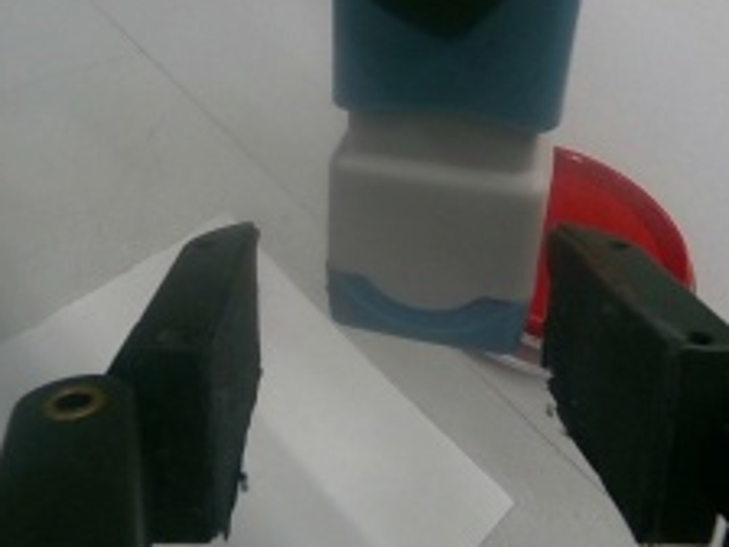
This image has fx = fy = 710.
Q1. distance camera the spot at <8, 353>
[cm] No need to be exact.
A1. 16 centimeters

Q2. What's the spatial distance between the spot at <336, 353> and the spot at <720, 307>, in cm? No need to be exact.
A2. 12 centimeters

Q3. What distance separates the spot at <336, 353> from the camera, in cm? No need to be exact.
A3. 18 centimeters

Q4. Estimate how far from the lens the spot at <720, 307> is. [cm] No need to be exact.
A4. 21 centimeters

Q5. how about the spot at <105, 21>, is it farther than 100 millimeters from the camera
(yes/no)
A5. yes

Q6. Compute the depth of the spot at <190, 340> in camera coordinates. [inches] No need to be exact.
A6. 3 inches

